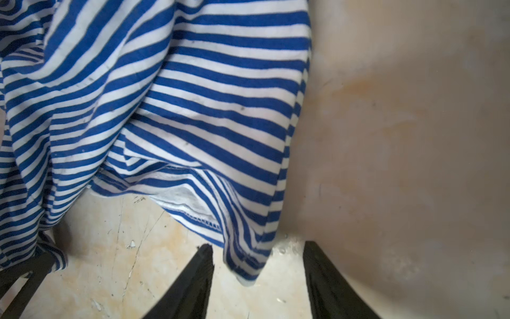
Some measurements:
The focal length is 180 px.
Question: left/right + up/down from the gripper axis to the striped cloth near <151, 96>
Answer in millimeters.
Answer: Left: 63 millimeters; up: 68 millimeters

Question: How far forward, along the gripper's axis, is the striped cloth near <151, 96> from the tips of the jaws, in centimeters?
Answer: 5.2 centimeters

